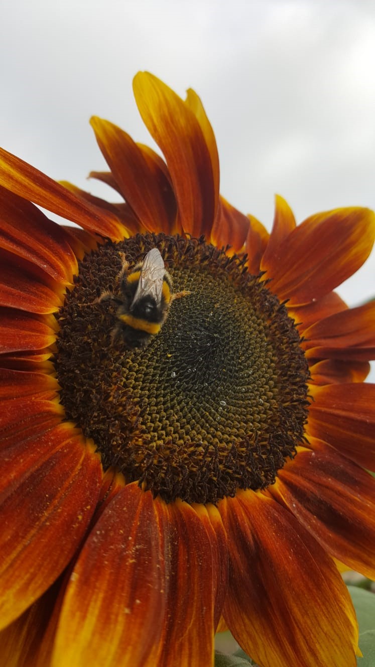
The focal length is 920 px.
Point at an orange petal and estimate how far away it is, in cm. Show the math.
Position in the image: (180, 152)
Edge pixels: (147, 72), (210, 235)
Apparent size = √((210 - 147)² + (235 - 72)²) = 175 px
True size ≈ 3.6 cm
Distance from the camera = focal length · true size / apparent size = 920 · 3.6 / 175 = 18.9 cm
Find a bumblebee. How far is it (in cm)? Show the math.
Position in the image: (142, 300)
Edge pixels: (130, 347), (157, 248)
Apparent size = √((157 - 130)² + (347 - 248)²) = 103 px
True size ≈ 1.8 cm
Distance from the camera = focal length · true size / apparent size = 920 · 1.8 / 103 = 16.1 cm
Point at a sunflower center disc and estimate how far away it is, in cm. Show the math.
Position in the image: (185, 374)
Edge pixels: (83, 260), (273, 480)
Apparent size = √((273 - 83)² + (480 - 260)²) = 291 px
True size ≈ 5.3 cm
Distance from the camera = focal length · true size / apparent size = 920 · 5.3 / 291 = 16.8 cm
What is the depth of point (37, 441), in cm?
15.0
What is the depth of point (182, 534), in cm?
15.4
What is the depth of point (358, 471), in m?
0.18
